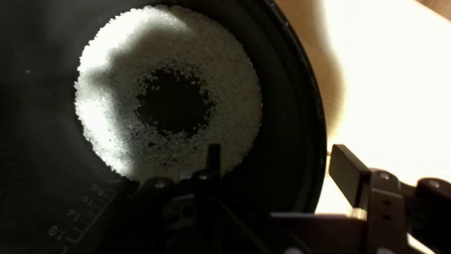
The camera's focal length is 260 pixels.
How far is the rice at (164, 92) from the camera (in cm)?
27.3
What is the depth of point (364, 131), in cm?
28.8
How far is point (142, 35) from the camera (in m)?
0.261
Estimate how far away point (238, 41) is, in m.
0.255
